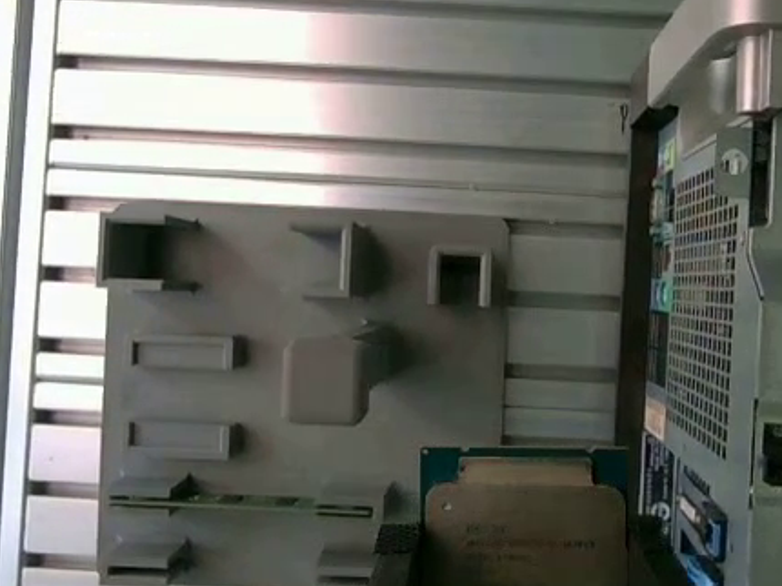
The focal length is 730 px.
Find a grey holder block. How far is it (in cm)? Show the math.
Location: (331, 372)
Edge pixels: (340, 335), (340, 424)
Apparent size = 424 - 335 = 89 px
Physical size: about 3.1 cm
Distance from the camera = focal length * physical size / apparent size = 730 * 3.1 / 89 = 25.4 cm
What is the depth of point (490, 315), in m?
0.395
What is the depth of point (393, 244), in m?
0.396
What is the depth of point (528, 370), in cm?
40.1
